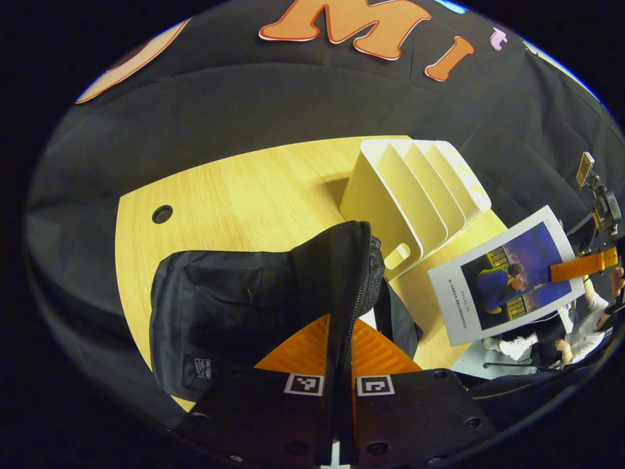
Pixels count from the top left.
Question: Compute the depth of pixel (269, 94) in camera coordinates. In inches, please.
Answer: Around 14.8in.

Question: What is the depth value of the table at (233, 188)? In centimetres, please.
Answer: Somewhere near 47.8cm.

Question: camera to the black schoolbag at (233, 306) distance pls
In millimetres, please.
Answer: I'd estimate 291mm.

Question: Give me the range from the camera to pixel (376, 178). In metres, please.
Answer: Looks like 0.323m.

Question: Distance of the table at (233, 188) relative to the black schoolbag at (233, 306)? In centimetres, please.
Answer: My estimate is 32.3cm.

